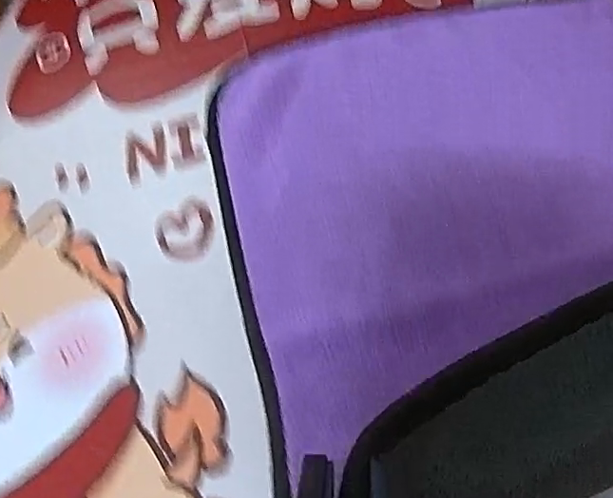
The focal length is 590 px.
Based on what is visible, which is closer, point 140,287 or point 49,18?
point 140,287

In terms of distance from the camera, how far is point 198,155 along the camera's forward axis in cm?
31.3

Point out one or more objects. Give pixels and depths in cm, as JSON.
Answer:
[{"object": "towel", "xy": [466, 178], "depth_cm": 28.7}]

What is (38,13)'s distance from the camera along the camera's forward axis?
39.6 centimetres

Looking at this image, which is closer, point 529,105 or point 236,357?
point 236,357

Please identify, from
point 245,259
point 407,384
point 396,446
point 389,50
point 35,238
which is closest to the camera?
point 396,446

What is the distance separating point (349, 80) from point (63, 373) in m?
0.219

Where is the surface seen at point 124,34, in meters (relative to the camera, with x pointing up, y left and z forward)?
(0.148, 0.123, 0.368)

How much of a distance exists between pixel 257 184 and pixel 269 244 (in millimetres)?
35

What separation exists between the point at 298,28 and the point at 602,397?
29.1 centimetres

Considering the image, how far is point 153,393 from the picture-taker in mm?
257

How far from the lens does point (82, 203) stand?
30.8 centimetres

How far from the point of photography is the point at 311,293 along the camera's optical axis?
0.875 ft

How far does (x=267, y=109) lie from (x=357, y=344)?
0.468 feet

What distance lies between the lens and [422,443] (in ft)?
0.403

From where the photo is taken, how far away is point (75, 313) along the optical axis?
0.279 m

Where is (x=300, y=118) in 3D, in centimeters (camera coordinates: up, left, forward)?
(7.1, 0.4, 31.3)

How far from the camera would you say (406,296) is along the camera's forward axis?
262 millimetres
